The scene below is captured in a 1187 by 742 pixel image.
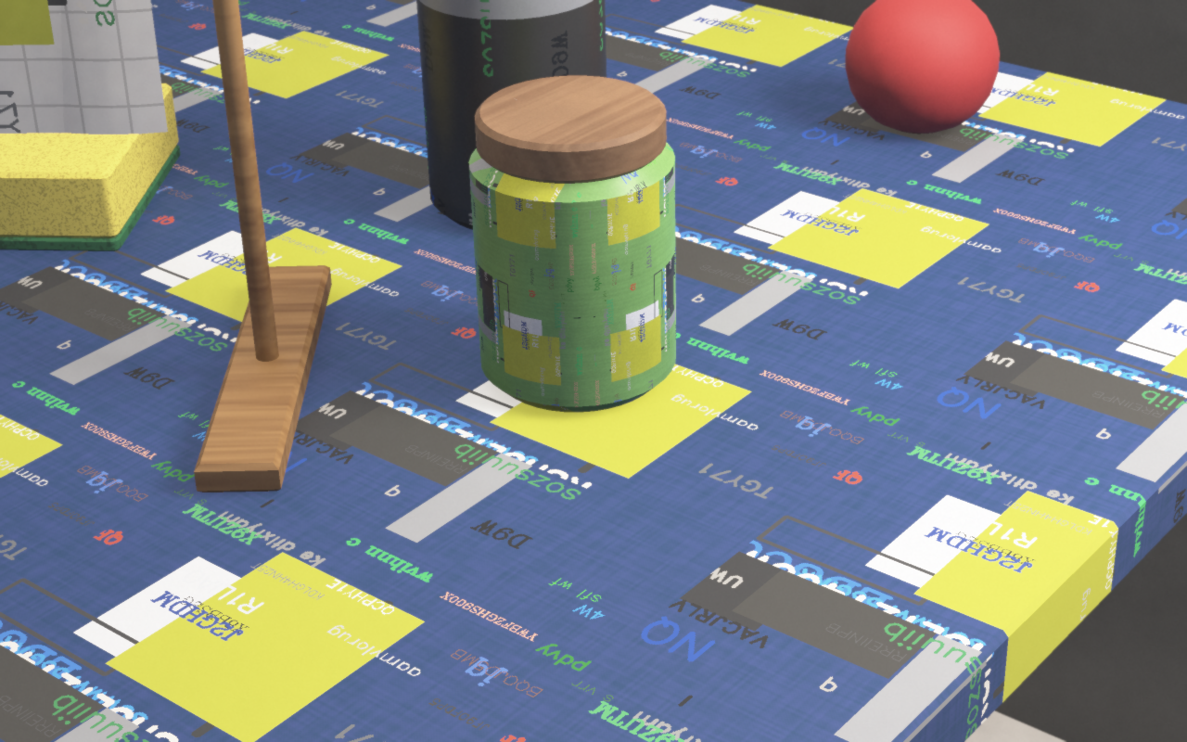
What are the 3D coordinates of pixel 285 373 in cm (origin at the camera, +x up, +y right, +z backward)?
(-0.1, -11.7, -77.7)

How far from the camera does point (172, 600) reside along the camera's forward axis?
67.1cm

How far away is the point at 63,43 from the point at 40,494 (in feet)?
0.524

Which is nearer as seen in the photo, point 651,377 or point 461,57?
point 651,377

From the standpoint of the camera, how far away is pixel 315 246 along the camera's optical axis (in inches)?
35.48

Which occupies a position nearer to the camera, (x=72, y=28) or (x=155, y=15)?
(x=72, y=28)

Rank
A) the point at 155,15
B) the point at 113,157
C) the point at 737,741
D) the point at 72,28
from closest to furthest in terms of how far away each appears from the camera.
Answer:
the point at 737,741
the point at 72,28
the point at 113,157
the point at 155,15

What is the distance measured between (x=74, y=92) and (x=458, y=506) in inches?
7.83

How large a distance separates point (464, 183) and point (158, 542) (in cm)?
25.6

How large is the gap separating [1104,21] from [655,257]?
0.708 metres

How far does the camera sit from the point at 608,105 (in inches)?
29.37

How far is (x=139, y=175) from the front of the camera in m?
0.928

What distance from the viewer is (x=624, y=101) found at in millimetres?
749

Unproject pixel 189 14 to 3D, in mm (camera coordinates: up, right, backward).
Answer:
(204, -232, -1172)

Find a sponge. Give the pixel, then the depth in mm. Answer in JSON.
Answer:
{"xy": [81, 185], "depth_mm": 886}

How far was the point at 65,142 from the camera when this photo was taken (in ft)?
3.002

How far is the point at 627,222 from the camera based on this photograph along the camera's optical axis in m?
0.731

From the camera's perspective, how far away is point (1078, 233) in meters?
0.893
